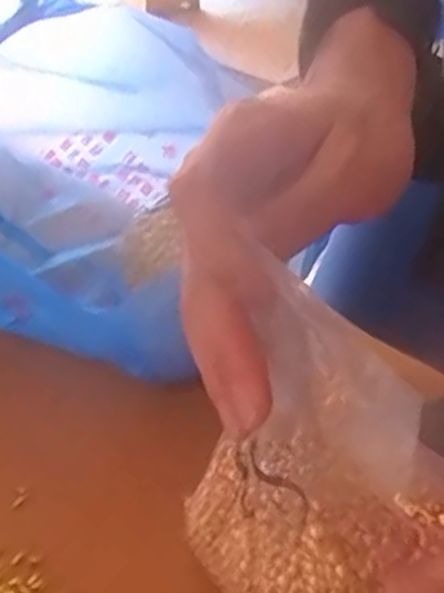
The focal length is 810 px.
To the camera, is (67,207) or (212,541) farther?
(67,207)

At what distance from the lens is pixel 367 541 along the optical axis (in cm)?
24.7

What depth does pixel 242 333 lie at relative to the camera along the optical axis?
0.24 metres

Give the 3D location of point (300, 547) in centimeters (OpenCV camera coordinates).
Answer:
(2.4, 7.8, 25.1)

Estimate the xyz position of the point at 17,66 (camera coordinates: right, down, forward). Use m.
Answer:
(-0.110, -0.124, 0.433)

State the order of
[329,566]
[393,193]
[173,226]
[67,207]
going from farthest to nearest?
[67,207] → [173,226] → [393,193] → [329,566]

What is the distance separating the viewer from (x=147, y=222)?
1.451ft

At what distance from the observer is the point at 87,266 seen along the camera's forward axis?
0.51 metres

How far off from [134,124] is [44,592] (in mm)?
301

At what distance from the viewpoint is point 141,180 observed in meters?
0.54

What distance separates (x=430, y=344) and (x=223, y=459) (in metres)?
0.31

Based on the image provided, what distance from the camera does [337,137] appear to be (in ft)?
0.88

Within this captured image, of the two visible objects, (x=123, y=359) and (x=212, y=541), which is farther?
(x=123, y=359)

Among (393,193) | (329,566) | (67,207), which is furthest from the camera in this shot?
(67,207)

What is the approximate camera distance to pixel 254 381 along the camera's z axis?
0.24 meters

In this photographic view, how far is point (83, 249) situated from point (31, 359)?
0.296 ft

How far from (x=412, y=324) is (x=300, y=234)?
33.3 centimetres

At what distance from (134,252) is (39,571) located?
0.588ft

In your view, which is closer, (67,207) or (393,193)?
(393,193)

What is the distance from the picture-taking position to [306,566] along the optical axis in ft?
0.81

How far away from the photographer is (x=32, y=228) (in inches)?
20.78

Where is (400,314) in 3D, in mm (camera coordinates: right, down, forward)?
(122, 13, 564)

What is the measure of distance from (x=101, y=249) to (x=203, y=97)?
0.12 m
